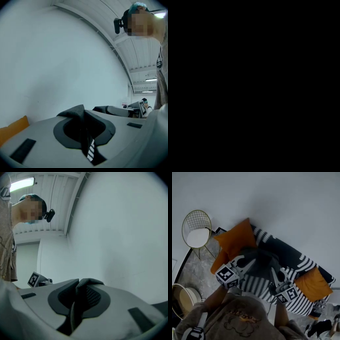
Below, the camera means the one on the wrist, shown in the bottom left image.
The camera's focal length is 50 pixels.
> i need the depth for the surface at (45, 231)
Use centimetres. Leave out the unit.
148.0
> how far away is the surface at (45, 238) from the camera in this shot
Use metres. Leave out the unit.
1.435
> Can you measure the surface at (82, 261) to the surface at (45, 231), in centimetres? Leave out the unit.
187.2
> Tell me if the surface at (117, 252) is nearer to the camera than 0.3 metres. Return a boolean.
False
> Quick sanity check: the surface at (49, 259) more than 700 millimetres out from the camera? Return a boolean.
True
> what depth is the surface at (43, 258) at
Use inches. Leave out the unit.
45.3
